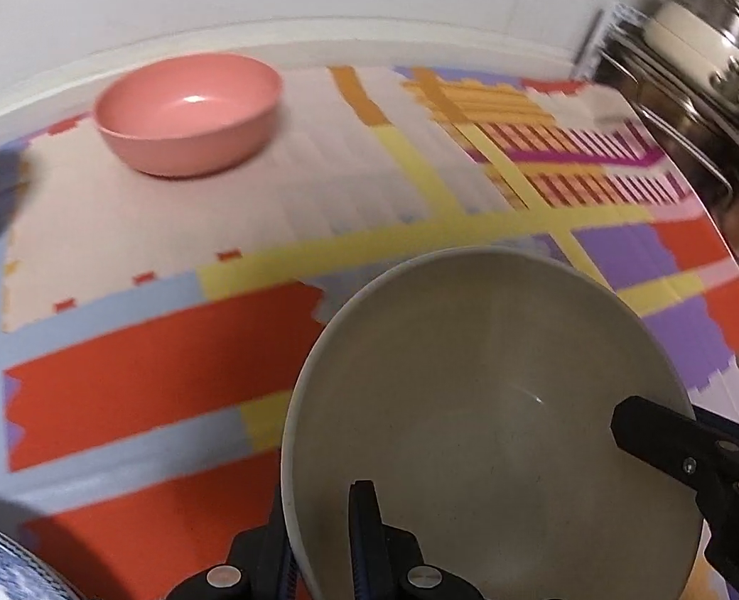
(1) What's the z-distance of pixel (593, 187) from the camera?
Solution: 36 centimetres
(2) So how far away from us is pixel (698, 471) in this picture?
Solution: 9 centimetres
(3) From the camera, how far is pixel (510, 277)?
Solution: 13 centimetres
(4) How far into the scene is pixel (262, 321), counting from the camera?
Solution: 21 centimetres
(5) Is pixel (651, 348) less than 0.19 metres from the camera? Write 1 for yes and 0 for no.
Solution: 1
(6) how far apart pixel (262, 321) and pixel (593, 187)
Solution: 32 centimetres
